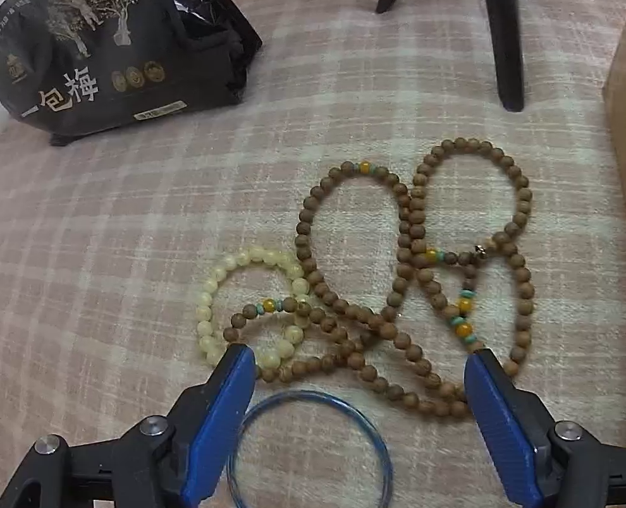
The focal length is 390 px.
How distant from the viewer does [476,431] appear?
4.97 inches

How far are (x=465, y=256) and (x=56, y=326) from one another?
249mm

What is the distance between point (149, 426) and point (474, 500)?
0.12 m

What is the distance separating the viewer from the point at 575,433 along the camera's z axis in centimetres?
6.5

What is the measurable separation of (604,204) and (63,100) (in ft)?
1.23

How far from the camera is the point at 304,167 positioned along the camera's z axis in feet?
0.66

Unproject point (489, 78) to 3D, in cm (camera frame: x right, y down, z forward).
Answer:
(9.9, -10.2, 19.1)

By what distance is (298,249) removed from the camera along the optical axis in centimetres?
17.8

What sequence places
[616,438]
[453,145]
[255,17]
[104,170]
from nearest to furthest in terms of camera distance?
[616,438]
[453,145]
[104,170]
[255,17]

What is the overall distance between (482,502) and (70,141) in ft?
1.30

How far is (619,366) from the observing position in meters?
0.11

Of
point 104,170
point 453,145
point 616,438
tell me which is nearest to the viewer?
point 616,438

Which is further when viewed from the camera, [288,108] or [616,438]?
[288,108]

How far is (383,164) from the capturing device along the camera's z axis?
0.19 metres

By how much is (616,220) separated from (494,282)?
6.9 centimetres

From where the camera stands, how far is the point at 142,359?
186mm

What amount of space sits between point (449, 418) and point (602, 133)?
0.16 metres

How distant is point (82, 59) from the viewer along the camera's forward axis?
219 mm

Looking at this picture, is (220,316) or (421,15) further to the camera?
(421,15)

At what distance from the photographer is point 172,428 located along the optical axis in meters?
0.08

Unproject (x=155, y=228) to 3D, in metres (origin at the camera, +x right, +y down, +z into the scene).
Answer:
(-0.094, -0.015, 0.218)

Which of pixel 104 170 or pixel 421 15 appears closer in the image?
pixel 421 15

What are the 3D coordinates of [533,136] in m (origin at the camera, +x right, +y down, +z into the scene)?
(0.110, -0.060, 0.168)
